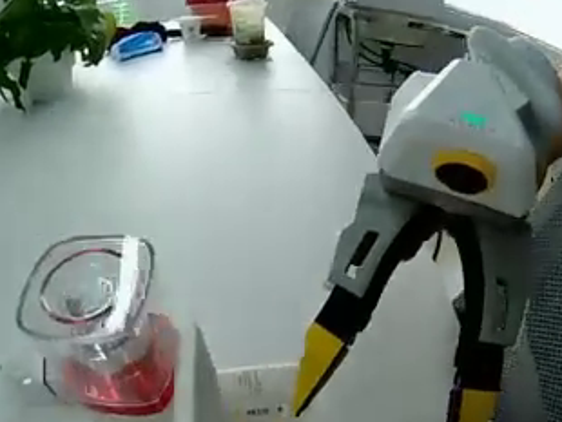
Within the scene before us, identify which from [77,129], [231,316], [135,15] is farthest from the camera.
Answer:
[135,15]

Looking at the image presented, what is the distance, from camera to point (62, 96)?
2.483 feet

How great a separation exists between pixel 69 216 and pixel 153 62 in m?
0.689

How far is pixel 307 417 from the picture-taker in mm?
225

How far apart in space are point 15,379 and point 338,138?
49.7cm

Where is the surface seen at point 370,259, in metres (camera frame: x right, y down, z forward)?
(0.046, 0.023, 0.192)

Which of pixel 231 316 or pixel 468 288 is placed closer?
pixel 468 288

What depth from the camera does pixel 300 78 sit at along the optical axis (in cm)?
79.0

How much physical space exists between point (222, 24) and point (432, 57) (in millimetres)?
1430

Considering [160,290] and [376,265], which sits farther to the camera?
[160,290]

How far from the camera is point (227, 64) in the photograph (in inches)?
34.71

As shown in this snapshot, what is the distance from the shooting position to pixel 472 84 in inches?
5.51

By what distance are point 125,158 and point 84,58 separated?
0.497 meters

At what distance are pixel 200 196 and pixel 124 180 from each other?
4.29 inches

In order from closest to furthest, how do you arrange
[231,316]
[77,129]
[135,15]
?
[231,316], [77,129], [135,15]

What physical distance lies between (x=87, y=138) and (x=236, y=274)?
39.2 cm

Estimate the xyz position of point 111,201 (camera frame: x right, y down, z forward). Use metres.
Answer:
(-0.190, -0.016, 0.407)

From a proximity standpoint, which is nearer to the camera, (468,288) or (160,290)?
(468,288)

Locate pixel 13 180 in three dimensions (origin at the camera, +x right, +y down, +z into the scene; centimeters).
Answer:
(-37.8, -6.5, 45.8)

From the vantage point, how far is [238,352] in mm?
262

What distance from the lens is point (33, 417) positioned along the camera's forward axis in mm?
198

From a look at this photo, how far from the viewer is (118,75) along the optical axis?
854 mm

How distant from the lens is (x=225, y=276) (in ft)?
1.061
